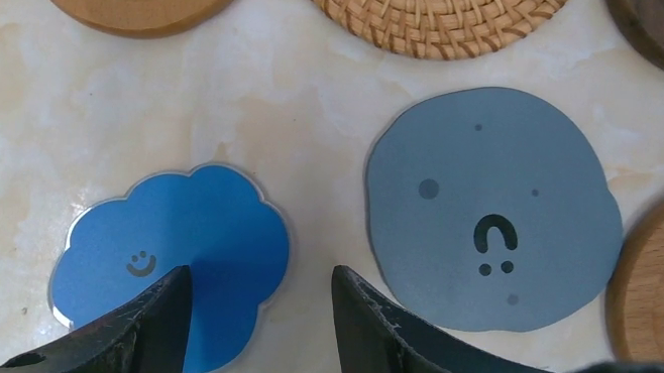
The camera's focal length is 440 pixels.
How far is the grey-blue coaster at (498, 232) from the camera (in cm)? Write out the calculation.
Physical span ≈ 8.5 cm
Edge pixels: (450, 94), (529, 329)
Span in the image = √((529 - 450)² + (329 - 94)²) = 248 px
Distance from the camera = focal length × physical span / span in the image = 440 × 8.5 / 248 = 15.1 cm
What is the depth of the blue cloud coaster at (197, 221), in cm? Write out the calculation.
Physical span ≈ 7.4 cm
Edge pixels: (78, 218), (270, 296)
Span in the image = √((270 - 78)² + (296 - 218)²) = 207 px
Distance from the camera = focal length × physical span / span in the image = 440 × 7.4 / 207 = 15.7 cm
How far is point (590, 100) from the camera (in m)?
0.15
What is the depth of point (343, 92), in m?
0.15
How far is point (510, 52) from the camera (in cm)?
14.8
